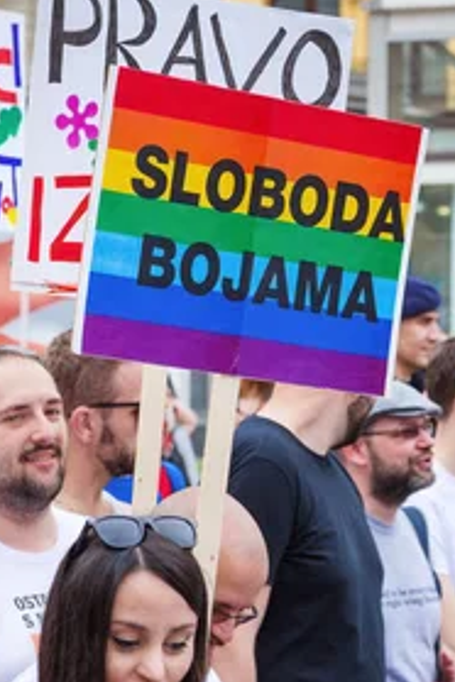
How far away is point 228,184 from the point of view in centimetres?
482

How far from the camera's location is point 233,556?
484 cm

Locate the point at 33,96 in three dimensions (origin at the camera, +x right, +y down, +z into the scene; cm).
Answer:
(-42, -52, 619)

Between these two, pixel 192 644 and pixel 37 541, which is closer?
pixel 192 644

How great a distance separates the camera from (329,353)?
494 centimetres

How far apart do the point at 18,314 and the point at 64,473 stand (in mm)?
8429

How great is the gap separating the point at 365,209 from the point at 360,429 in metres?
0.91

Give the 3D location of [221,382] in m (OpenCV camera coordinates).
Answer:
(-0.01, 0.07, 4.81)

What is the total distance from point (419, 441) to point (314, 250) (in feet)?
4.38

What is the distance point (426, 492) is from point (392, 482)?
771mm

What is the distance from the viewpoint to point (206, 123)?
476 centimetres

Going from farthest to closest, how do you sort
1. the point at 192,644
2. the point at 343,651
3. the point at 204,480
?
1. the point at 343,651
2. the point at 204,480
3. the point at 192,644

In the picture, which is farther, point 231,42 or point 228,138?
point 231,42

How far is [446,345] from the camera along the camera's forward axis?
7411mm

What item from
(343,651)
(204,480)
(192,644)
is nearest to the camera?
(192,644)

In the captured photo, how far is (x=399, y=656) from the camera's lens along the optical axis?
6153 millimetres

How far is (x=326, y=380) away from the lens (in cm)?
492

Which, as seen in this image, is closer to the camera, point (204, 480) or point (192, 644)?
point (192, 644)

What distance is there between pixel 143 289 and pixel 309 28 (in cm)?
124

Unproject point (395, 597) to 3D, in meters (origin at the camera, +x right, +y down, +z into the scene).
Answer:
(0.35, 0.54, 6.17)

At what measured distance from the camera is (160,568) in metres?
3.78

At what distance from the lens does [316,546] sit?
5448mm

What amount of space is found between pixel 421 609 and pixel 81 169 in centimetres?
118
